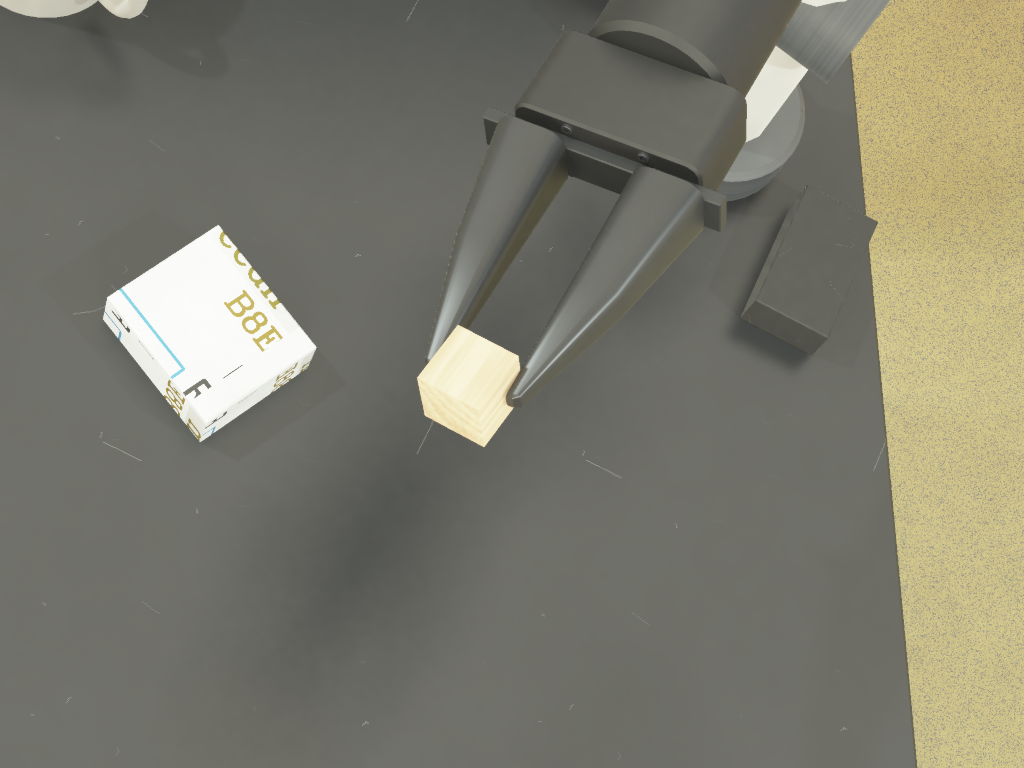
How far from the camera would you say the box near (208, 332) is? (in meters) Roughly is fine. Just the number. 1.2
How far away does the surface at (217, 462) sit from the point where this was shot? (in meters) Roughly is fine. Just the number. 1.2
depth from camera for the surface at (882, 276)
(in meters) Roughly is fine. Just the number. 2.4
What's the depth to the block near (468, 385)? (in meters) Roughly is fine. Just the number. 0.9
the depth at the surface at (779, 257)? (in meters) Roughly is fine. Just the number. 1.3
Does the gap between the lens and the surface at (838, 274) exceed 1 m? yes
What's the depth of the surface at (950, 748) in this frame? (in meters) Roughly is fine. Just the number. 2.2
